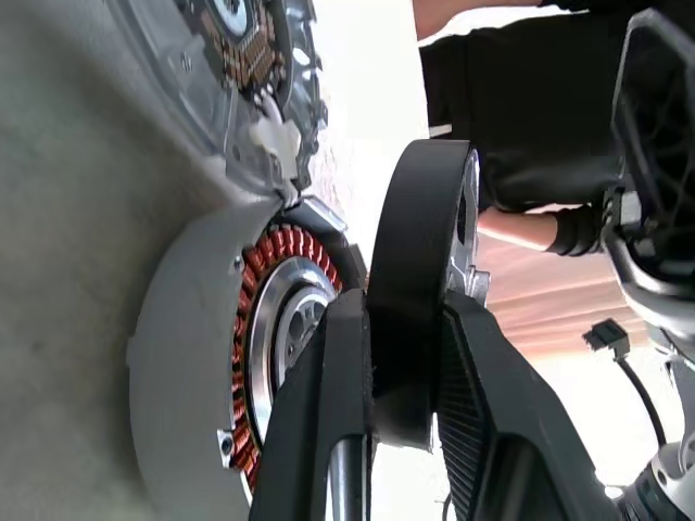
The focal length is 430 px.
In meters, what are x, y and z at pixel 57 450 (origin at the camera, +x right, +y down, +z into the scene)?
(-0.055, 0.035, 0.078)

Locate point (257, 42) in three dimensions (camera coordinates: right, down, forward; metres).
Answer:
(-0.024, -0.059, 0.112)

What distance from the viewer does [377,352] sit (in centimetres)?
8.6

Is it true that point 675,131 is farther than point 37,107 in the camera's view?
Yes

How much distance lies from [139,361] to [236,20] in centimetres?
8.3

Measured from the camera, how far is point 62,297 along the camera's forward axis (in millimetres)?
82

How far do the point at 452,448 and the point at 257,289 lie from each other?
56 mm

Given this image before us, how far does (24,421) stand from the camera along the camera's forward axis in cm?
7.3

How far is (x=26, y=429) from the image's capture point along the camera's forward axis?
0.242ft

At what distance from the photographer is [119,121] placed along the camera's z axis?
0.327ft

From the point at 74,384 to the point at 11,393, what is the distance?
0.039ft

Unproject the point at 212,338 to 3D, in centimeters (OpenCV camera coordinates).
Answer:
(-2.6, 1.4, 8.2)

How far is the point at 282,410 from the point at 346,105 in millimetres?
237

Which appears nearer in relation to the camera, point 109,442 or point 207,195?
point 109,442

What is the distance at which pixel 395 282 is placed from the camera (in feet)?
0.274

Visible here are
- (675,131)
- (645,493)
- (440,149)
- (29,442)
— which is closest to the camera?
(29,442)

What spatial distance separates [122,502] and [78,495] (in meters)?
0.012

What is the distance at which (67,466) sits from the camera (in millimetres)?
80

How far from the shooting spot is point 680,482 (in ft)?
0.728

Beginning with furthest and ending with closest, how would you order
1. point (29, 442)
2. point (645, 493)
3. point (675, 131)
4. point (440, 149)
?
point (645, 493) > point (675, 131) > point (440, 149) > point (29, 442)

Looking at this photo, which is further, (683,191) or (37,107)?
(683,191)

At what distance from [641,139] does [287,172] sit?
11.4 cm

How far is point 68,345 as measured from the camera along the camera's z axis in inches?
3.25
